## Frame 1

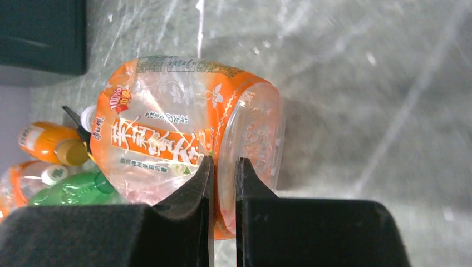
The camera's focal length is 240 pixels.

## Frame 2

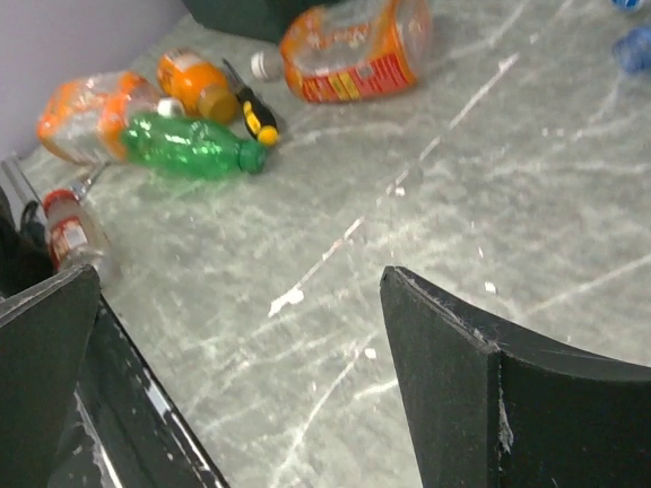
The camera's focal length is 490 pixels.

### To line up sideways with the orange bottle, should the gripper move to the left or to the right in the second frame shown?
left

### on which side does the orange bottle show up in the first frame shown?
left

